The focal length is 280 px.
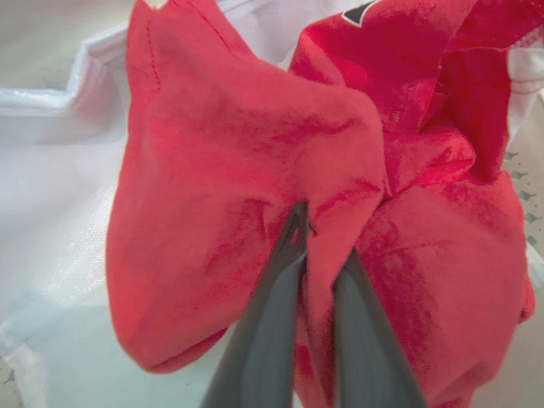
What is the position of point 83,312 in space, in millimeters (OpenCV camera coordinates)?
(-100, 58, 158)

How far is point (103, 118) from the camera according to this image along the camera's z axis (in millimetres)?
124

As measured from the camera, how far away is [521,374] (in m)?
0.114

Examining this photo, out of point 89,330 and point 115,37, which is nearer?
point 115,37

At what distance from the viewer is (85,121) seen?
0.120 m

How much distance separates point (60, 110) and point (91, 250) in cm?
7.6

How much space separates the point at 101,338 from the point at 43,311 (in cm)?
3.1

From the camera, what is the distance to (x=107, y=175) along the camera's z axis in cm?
14.9

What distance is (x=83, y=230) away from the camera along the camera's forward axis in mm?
153

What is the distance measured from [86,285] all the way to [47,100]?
97mm

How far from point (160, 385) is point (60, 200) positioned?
105 mm

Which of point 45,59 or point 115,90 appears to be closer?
point 45,59

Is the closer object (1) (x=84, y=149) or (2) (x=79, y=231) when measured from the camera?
(1) (x=84, y=149)

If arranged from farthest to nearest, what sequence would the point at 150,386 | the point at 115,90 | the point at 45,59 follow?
the point at 150,386 → the point at 115,90 → the point at 45,59

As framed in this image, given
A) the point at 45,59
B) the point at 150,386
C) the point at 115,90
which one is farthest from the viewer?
the point at 150,386

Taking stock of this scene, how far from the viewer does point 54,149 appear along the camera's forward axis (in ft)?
0.406

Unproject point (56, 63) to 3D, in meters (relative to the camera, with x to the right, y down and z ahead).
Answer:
(-0.078, -0.051, 0.104)

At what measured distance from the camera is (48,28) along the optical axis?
3.78 inches

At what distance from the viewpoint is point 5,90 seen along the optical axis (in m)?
0.102

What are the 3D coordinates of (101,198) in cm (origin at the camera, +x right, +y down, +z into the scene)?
(-8.8, -0.3, 15.3)

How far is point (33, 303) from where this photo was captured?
0.147 m

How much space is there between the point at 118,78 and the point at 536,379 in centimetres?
22.8

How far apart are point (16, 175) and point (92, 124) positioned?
3.6cm
